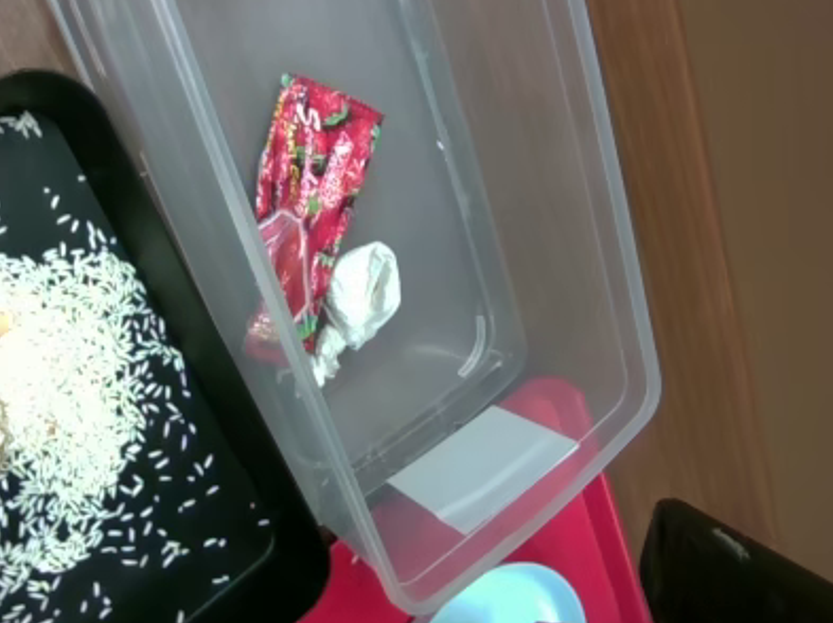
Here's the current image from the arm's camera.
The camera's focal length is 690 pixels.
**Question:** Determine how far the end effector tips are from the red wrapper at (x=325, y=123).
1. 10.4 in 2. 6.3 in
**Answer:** 1.

